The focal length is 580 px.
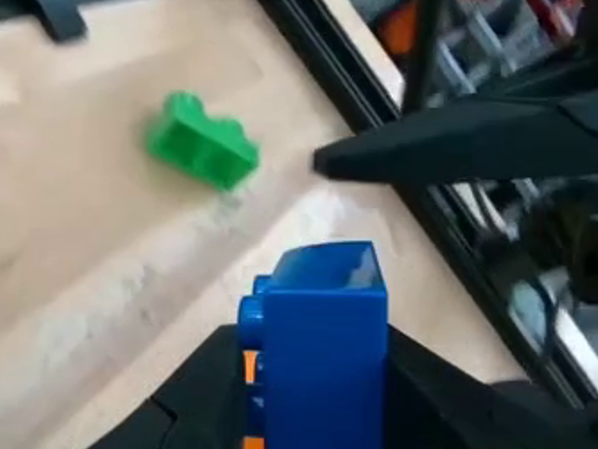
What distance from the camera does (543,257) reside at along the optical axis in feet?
1.77

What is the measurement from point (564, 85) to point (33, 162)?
245mm

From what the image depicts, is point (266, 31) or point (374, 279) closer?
point (374, 279)

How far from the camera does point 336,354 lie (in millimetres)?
90

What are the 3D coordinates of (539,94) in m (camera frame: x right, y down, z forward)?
(0.044, -0.024, 0.114)

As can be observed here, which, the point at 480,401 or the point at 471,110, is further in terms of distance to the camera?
the point at 471,110

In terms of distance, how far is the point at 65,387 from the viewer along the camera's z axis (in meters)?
0.24

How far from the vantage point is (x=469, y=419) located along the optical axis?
6.9 cm

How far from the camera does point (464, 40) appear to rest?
2.12 m

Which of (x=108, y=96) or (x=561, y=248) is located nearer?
(x=108, y=96)

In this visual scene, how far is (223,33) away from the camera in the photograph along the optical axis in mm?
463

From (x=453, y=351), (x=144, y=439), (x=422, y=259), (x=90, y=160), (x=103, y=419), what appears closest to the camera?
(x=144, y=439)

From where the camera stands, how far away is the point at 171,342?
11.48 inches

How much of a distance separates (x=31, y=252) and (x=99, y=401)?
0.07 metres

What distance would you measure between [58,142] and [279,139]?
0.628ft

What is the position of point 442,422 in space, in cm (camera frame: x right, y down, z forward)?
(1.7, 2.3, 6.9)

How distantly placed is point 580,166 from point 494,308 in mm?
493

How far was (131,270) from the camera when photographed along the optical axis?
0.966 ft

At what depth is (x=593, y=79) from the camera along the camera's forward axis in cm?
11.8

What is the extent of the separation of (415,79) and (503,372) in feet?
0.90

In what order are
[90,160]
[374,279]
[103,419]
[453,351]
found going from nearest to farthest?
1. [374,279]
2. [103,419]
3. [90,160]
4. [453,351]

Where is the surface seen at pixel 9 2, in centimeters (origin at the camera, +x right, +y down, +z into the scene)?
(-16.3, -12.5, 31.7)

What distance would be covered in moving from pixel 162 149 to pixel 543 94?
0.26m
